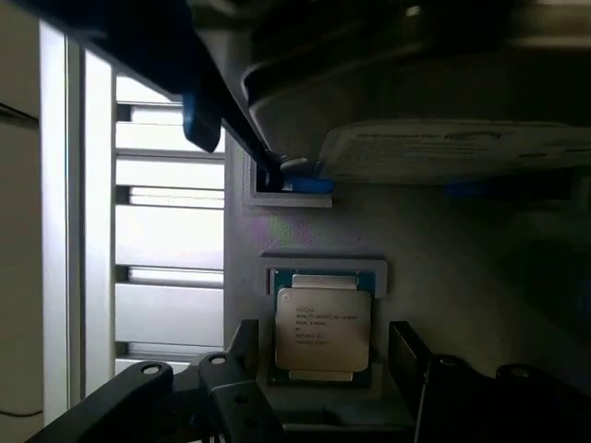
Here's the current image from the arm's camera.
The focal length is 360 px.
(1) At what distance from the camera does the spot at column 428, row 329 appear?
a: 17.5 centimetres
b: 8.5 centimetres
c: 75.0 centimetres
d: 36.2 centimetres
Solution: a
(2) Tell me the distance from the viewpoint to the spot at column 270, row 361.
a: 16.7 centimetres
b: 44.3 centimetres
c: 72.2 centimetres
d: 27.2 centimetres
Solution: a
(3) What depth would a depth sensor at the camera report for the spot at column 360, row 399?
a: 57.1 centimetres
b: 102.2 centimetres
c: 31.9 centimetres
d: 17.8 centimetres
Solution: d
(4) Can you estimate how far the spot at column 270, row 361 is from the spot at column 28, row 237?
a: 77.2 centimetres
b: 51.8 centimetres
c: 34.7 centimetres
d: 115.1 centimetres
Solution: d
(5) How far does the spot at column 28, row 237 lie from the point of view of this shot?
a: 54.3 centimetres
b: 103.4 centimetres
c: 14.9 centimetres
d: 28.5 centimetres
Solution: b
